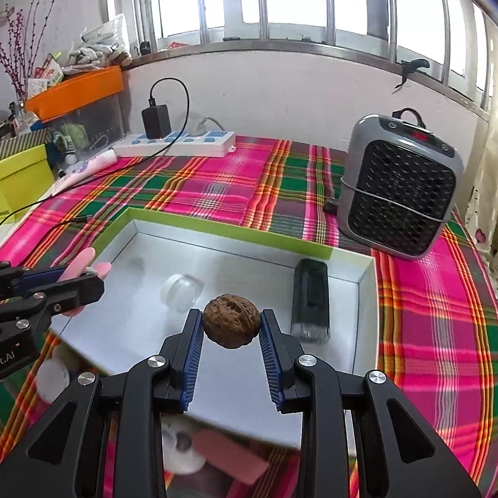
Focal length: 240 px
Does the width of the brown wrinkled walnut at (231,320) exceed 0.58 inches?
a: No
b: Yes
b
Checking: how far is the brown wrinkled walnut at (231,320) from my camera right now?
a: 4.2 inches
b: 2.9 inches
a
Please tell me the depth of the grey fan heater at (399,182) as seen from the camera.
a: 3.9 inches
b: 6.1 inches
c: 15.2 inches
d: 9.6 inches
b
